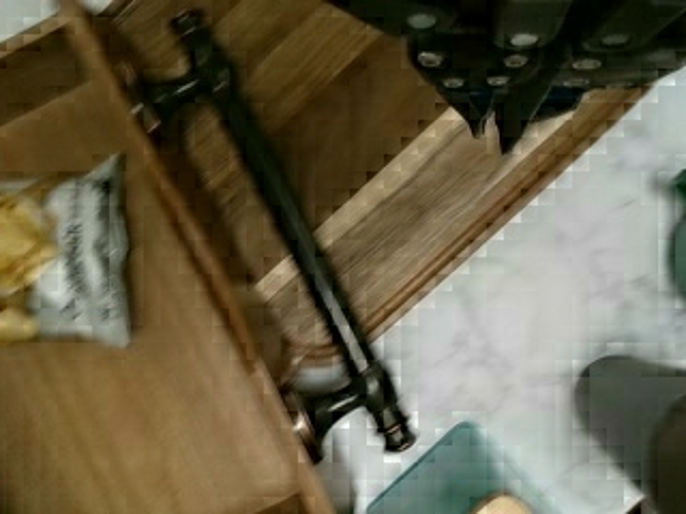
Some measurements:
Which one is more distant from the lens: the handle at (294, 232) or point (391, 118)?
point (391, 118)
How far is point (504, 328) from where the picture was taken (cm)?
49.3 centimeters
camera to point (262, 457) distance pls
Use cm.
47.9 centimeters
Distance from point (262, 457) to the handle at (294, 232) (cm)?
17.1 centimeters
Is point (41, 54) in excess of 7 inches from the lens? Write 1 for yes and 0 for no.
1
